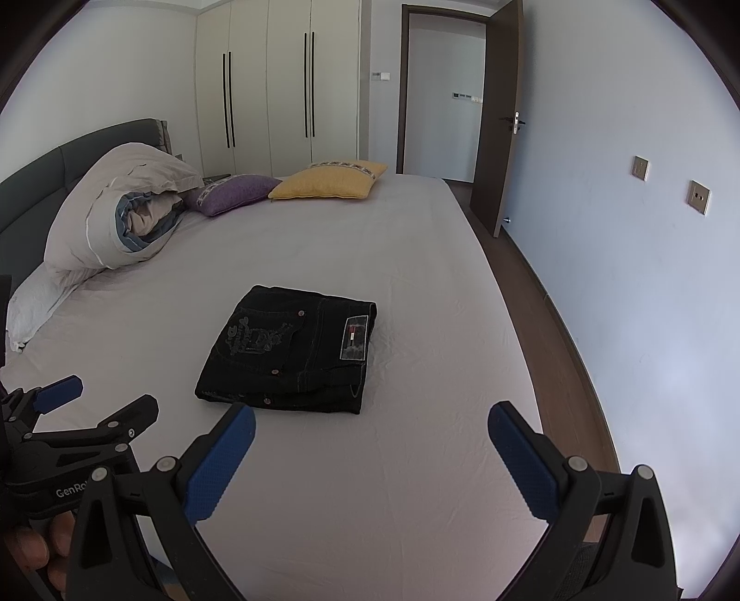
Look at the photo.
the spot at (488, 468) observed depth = 0.32 metres
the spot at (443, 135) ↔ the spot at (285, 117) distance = 2.08 metres
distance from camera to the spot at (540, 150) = 1.40 metres
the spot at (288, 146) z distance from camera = 2.06 metres
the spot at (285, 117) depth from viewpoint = 1.89 metres
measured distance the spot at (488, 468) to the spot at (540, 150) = 2.01 metres
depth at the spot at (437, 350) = 0.48 metres
